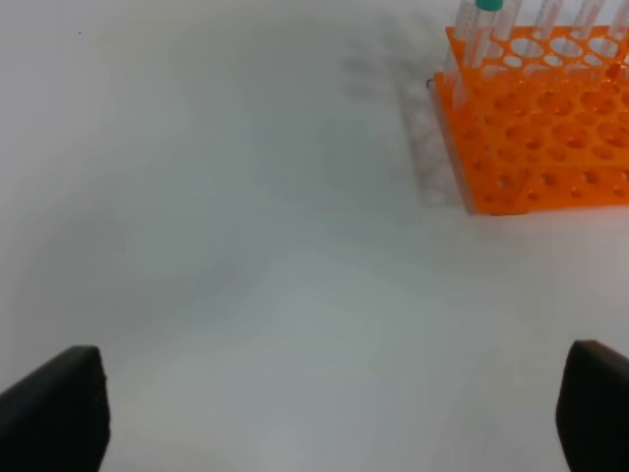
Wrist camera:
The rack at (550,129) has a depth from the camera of 487 mm.
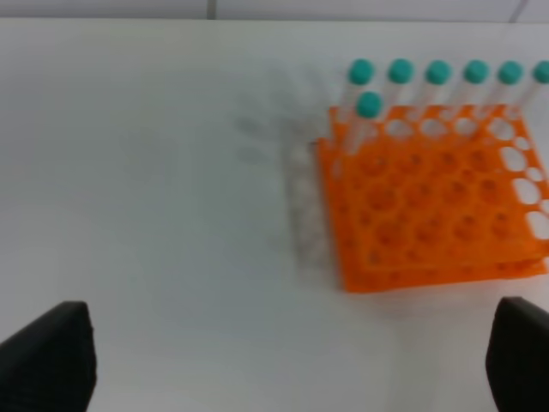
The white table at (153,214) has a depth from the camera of 464 mm.
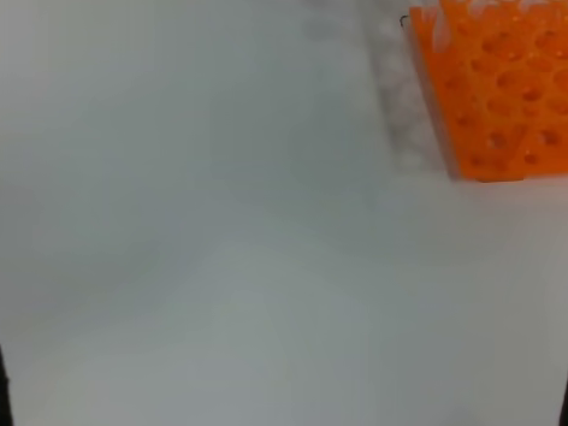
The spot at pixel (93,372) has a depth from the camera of 379 mm.
